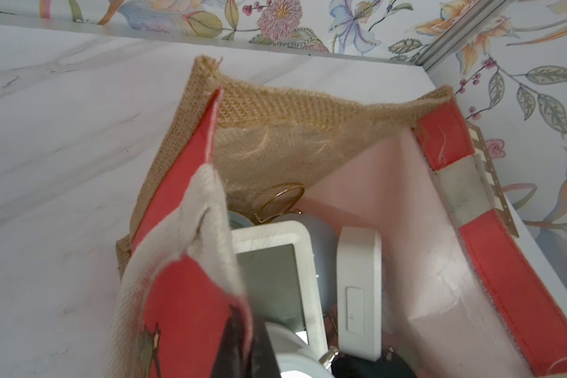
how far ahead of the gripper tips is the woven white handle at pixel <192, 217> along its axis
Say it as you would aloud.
Two centimetres.
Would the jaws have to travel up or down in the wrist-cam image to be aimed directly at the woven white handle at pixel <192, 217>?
Up.
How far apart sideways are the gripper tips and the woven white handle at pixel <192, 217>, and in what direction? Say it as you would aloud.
Left two centimetres.
